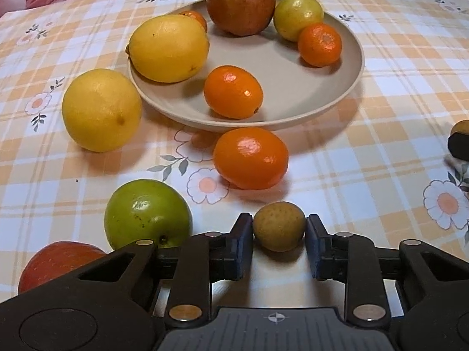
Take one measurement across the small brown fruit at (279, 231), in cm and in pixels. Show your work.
Physical span ~ 2.5 cm
Edges: (279, 201), (279, 252)
Span in the image = 252 - 201 = 51 px
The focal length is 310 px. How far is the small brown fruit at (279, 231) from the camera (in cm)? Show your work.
Distance = focal length * physical span / span in the image = 310 * 2.5 / 51 = 15.2 cm
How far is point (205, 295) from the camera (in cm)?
6.9
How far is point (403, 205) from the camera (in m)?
0.188
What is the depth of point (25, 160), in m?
0.189
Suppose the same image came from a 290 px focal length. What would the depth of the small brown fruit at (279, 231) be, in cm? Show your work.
Distance = focal length * physical span / span in the image = 290 * 2.5 / 51 = 14.2 cm
